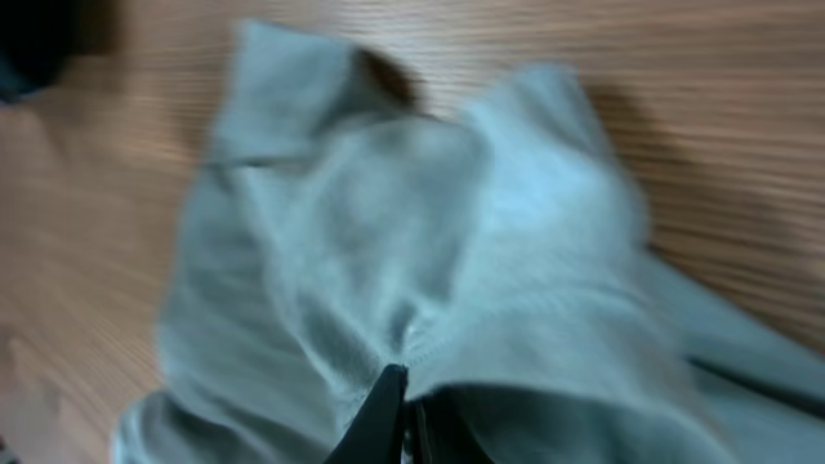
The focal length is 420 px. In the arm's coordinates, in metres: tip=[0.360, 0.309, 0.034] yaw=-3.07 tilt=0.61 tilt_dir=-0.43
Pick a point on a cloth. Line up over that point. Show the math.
Cloth: pixel (419, 242)
Going straight down, the gripper lands at: (450, 349)
Error right in the picture ≈ -0.016 m
Error up in the picture ≈ 0.026 m
Picture right, in the arm's axes = (cos(yaw), sin(yaw)) = (cos(-3.07), sin(-3.07)) = (-0.997, -0.072)
Picture up, in the arm's axes = (-sin(yaw), cos(yaw)) = (0.072, -0.997)
Move = error right · picture right + error up · picture up = -0.016 · (-0.997, -0.072) + 0.026 · (0.072, -0.997) = (0.018, -0.025) m
Goal = tip + move = (0.360, 0.309) + (0.018, -0.025) = (0.378, 0.284) m
Length of the move = √(0.018² + (-0.025)²) = 0.031 m
Lined up before the move (within 0.02 m)? 0.031 ≥ 0.02, so no
